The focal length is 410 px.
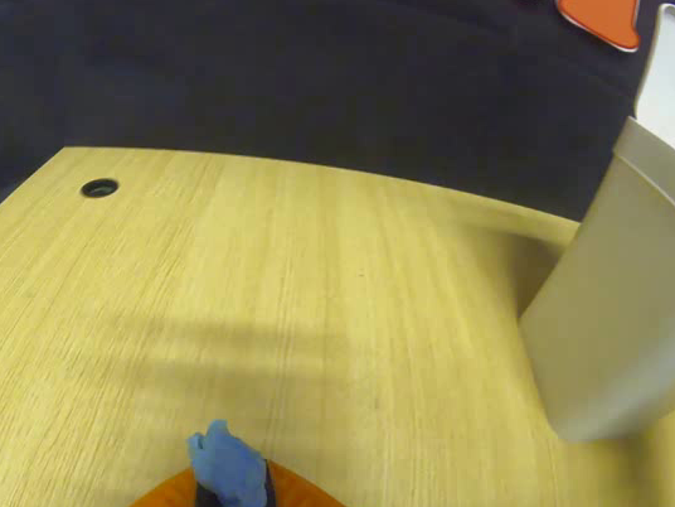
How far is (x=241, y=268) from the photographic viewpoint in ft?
1.013

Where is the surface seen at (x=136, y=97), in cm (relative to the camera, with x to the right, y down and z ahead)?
(-20.2, -19.9, 36.6)

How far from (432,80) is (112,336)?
15.56 inches

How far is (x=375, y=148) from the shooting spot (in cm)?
44.2

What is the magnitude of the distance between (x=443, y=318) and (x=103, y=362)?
25.4cm

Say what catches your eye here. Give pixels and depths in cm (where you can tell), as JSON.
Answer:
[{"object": "garbage bin", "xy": [645, 319]}, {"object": "blue crumpled paper", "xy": [228, 482]}, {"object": "wooden worktop", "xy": [136, 339], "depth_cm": 23.2}]

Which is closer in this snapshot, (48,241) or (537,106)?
(48,241)

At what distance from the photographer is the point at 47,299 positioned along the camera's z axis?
23.7 cm

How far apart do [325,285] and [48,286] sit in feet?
0.716

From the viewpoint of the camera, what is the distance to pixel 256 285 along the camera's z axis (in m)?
0.299

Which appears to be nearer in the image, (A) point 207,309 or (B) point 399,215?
(A) point 207,309

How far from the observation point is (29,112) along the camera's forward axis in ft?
1.126

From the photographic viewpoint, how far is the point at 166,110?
38.4cm

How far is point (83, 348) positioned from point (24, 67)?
0.361m

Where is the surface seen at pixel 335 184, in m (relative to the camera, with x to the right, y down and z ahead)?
(0.000, -0.083, 0.429)

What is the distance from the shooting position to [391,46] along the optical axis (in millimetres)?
349

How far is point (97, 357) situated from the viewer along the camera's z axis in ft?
0.697
